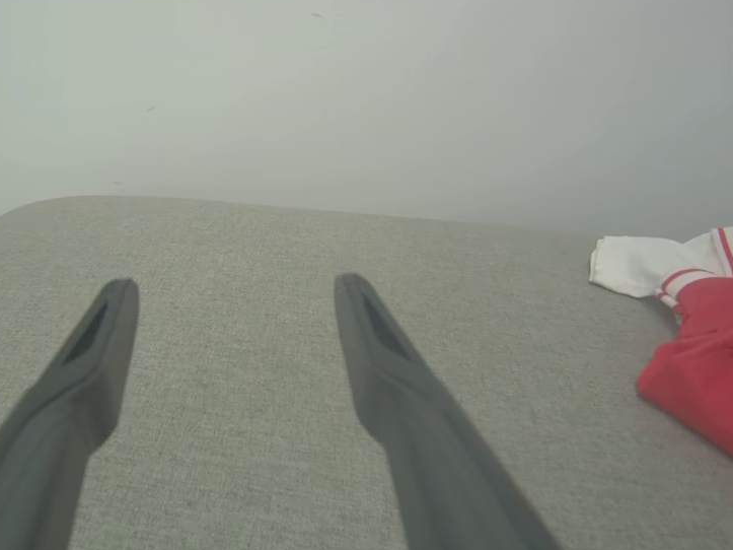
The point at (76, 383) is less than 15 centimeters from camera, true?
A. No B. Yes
B

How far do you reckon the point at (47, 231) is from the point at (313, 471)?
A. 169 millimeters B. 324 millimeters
B

